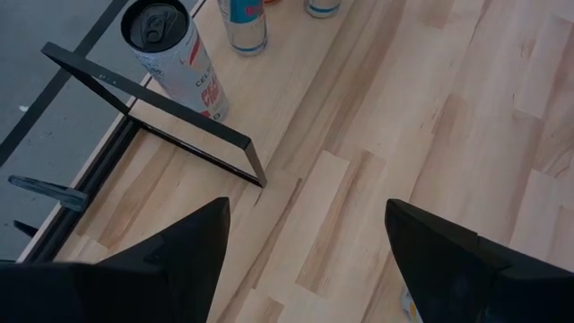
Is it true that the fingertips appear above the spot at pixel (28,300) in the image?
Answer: Yes.
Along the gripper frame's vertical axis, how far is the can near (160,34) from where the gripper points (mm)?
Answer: The gripper should go 74 mm up.
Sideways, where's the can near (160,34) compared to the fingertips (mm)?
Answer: Roughly 113 mm left.
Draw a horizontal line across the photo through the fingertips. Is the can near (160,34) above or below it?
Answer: The can near (160,34) appears above the fingertips in the photo.
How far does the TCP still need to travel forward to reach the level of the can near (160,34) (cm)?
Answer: Estimated 15 cm.
